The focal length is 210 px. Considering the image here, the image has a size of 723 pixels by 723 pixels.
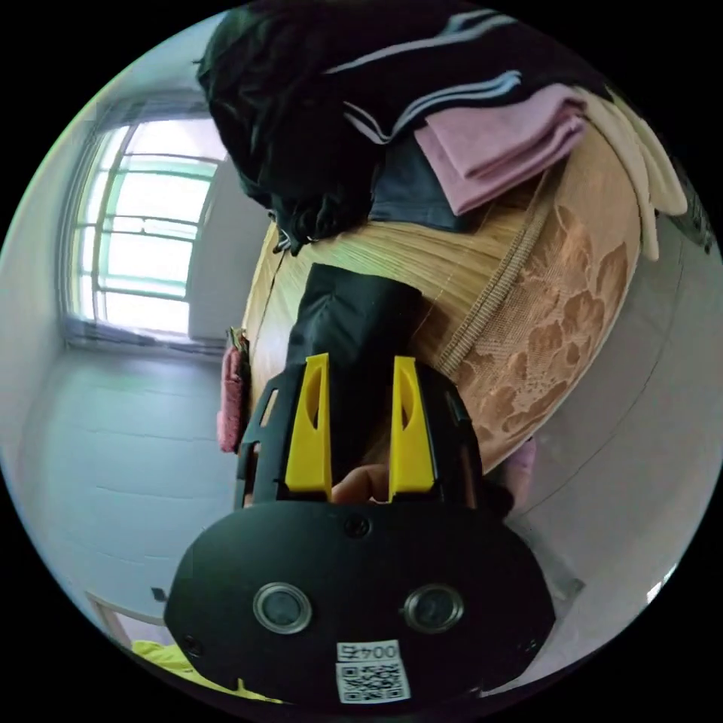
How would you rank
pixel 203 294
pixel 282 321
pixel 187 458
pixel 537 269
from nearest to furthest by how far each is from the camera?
pixel 537 269 → pixel 282 321 → pixel 187 458 → pixel 203 294

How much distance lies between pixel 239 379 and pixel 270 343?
1.482 feet

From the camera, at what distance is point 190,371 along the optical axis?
235.9cm

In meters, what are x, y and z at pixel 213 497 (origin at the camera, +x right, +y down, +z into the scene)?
(-1.366, 1.195, 1.433)

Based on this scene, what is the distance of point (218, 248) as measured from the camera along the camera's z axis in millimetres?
1869

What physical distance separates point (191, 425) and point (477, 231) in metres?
2.74

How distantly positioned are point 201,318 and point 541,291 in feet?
10.43

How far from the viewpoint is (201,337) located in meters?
2.42

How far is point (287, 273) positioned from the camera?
26.39 inches

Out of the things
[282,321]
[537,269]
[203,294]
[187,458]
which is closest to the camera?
[537,269]

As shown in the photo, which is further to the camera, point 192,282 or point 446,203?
point 192,282

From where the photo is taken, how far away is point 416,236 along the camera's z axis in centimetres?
22.5

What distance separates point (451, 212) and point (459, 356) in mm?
143

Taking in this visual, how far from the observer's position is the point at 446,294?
0.619 ft

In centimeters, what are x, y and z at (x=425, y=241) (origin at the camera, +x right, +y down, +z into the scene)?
(7.5, -14.7, 21.3)

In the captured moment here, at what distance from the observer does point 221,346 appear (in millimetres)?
2582

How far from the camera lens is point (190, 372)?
2351 millimetres

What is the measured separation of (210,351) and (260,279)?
199.0 centimetres

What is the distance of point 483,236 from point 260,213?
8.566ft

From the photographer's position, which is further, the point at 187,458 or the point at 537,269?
the point at 187,458

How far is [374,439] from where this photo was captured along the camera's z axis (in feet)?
0.79

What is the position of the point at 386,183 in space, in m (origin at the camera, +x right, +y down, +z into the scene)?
(0.036, -0.259, 0.229)

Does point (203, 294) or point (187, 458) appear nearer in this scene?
point (187, 458)
